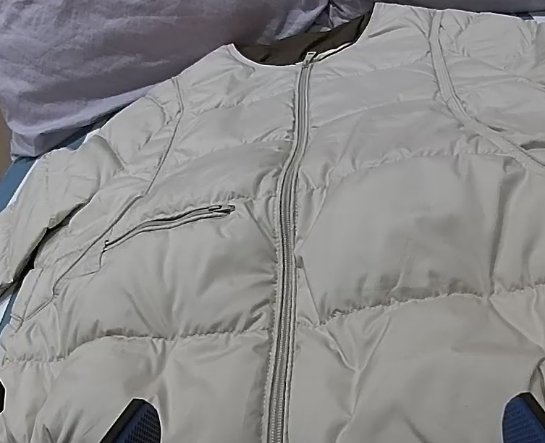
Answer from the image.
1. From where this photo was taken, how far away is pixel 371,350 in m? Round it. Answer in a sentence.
The camera is separated from pixel 371,350 by 0.21 m.
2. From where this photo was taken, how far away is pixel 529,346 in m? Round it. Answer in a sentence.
The camera is separated from pixel 529,346 by 0.17 m.
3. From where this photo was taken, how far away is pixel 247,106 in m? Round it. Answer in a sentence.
The camera is separated from pixel 247,106 by 0.47 m.
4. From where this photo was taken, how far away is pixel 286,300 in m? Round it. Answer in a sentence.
The camera is separated from pixel 286,300 by 0.27 m.
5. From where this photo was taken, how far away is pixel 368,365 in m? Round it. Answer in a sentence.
The camera is separated from pixel 368,365 by 0.21 m.
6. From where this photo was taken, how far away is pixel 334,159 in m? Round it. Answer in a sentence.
The camera is separated from pixel 334,159 by 0.32 m.
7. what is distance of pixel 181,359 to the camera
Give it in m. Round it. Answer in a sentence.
From the lens, pixel 181,359 is about 0.26 m away.
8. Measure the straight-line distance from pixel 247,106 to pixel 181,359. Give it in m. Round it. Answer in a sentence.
Pixel 247,106 and pixel 181,359 are 0.30 m apart.
